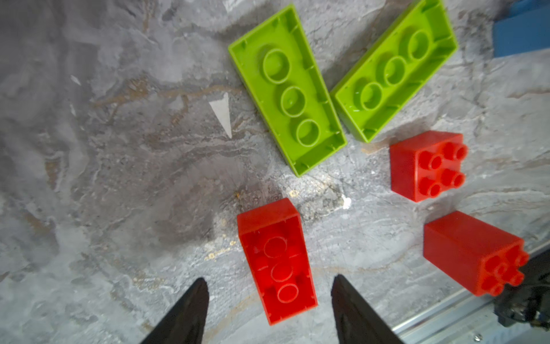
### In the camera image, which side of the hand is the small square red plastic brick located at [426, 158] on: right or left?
Right

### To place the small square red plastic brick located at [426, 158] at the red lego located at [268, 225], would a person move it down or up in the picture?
Down

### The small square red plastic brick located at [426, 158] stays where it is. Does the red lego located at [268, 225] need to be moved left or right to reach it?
Right

